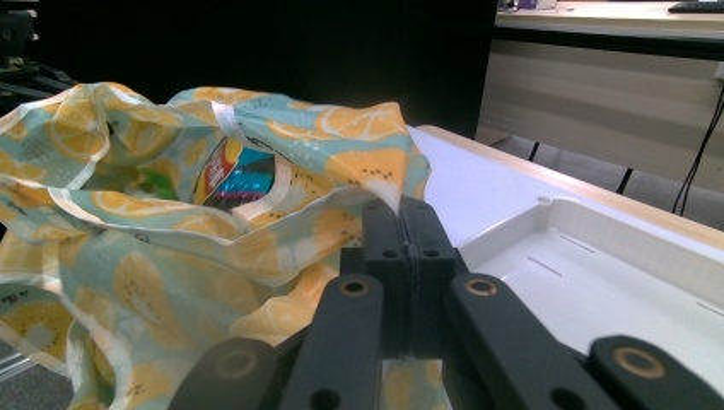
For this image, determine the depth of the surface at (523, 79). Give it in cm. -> Approx. 158.4 cm
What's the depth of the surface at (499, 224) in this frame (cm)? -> Approx. 34.9 cm
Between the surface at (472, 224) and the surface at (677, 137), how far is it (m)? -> Approx. 1.279 m
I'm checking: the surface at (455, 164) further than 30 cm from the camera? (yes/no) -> Yes
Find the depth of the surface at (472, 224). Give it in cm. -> Approx. 41.1 cm
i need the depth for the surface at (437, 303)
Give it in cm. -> Approx. 8.4 cm
